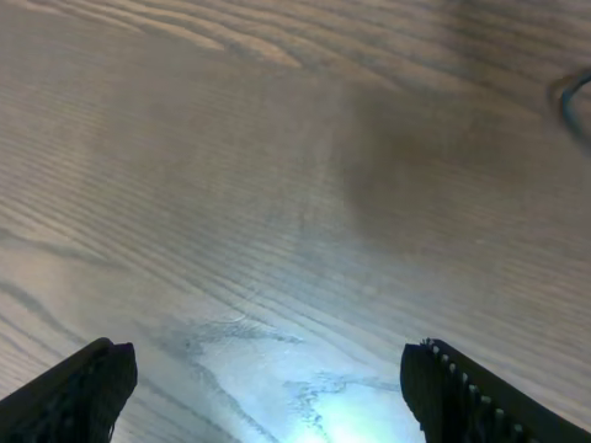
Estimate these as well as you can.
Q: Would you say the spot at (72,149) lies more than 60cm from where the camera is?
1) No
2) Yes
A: 1
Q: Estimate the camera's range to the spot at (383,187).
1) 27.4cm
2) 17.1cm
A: 1
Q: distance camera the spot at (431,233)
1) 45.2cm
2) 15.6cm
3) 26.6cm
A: 3
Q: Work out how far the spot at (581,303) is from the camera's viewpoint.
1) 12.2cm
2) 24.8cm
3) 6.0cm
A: 2
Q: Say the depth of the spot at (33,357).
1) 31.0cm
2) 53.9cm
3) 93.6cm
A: 1
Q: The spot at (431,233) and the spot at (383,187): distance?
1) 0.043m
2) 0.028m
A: 1
